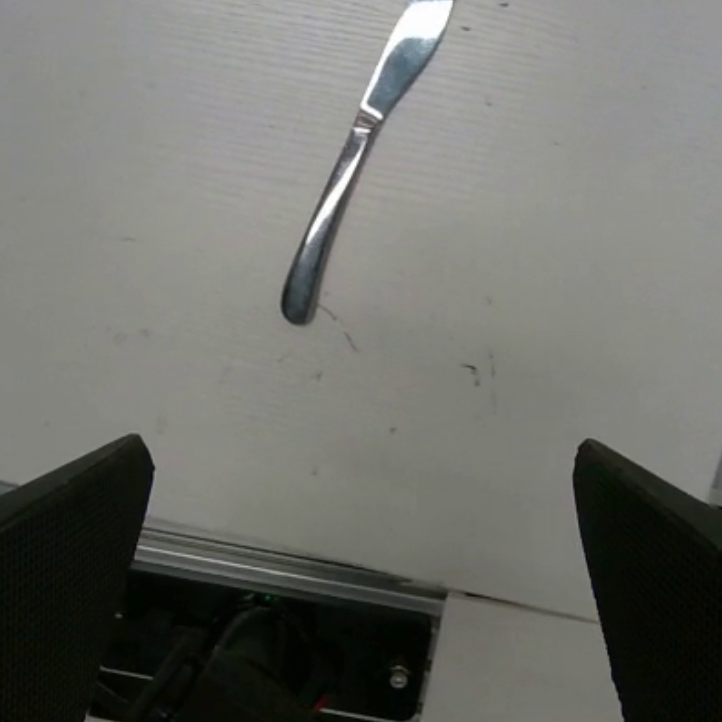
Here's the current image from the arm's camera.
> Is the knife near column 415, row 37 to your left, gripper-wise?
No
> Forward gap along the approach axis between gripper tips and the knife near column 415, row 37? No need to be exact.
Roughly 28 cm
